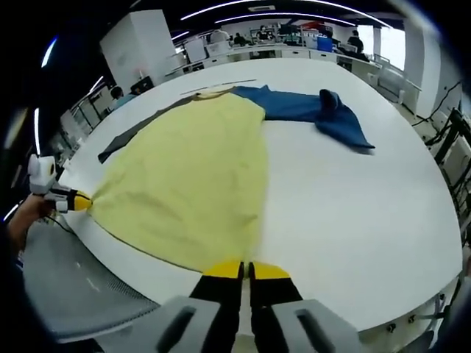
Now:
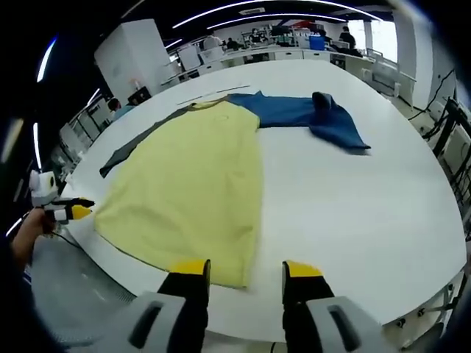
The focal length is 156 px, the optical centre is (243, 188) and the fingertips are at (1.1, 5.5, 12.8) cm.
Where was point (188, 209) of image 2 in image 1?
[188, 198]
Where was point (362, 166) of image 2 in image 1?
[366, 166]
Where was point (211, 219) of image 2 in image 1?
[213, 209]
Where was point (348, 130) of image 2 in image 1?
[353, 129]
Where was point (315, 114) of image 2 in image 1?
[321, 111]
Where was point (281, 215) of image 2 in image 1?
[285, 208]
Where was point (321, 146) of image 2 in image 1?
[326, 143]
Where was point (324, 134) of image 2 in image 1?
[330, 131]
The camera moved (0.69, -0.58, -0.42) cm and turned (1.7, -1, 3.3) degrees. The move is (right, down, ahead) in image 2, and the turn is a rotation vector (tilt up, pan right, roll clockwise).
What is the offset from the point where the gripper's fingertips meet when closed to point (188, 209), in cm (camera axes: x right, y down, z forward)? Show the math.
In image 1: (188, 198)
Lens distortion: small
With the camera's turn undone = (188, 198) rotated by (-1.7, 1, -3.3) degrees = (192, 206)
Shift in x = 192 − 188 = 4 px, too small to triangulate
Estimated depth ≈ 18.1 cm
Right of the camera ≈ -6.7 cm
Down from the camera ≈ 2.6 cm
Offset = (right, down, depth) − fingertips = (-6.7, 2.6, 18.1) − (1.1, 5.5, 12.8) = (-7.8, -2.9, 5.3) cm
If I closed now, would that point be between the fingertips? no
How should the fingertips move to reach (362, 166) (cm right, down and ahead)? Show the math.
In image 1: (366, 166)
Lens distortion: too large to triangulate
Estimated depth ≈ 15.8 cm
Right of the camera ≈ 15.6 cm
Down from the camera ≈ -2.9 cm
Offset = (right, down, depth) − fingertips = (15.6, -2.9, 15.8) − (1.1, 5.5, 12.8) = (14.5, -8.4, 3.0) cm
If I closed now, would that point be between the fingertips? no
